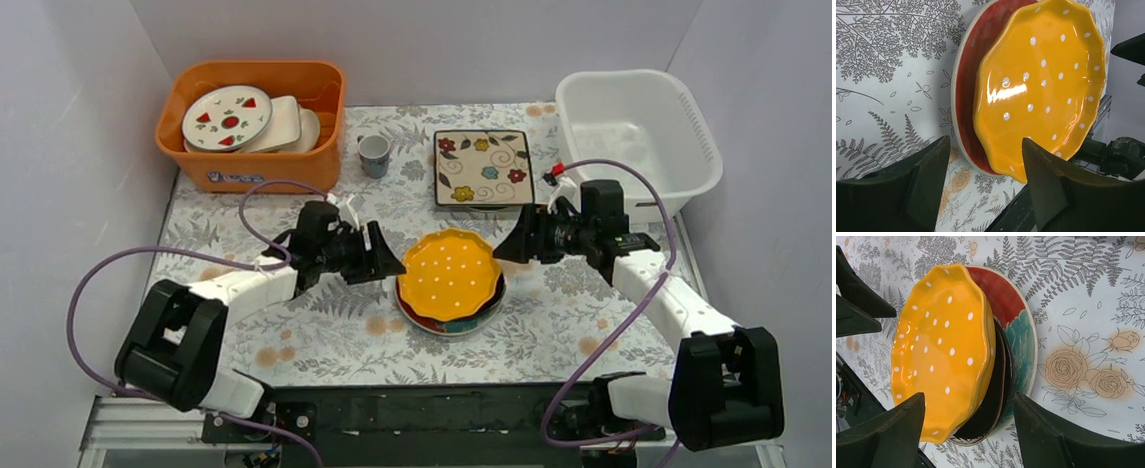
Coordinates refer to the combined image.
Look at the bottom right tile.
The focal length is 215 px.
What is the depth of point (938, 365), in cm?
24.2
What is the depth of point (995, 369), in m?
0.20
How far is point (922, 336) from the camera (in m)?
0.28
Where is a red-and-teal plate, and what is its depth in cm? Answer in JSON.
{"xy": [1014, 317], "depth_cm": 22.5}
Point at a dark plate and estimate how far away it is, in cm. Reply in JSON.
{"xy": [987, 418], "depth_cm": 20.3}
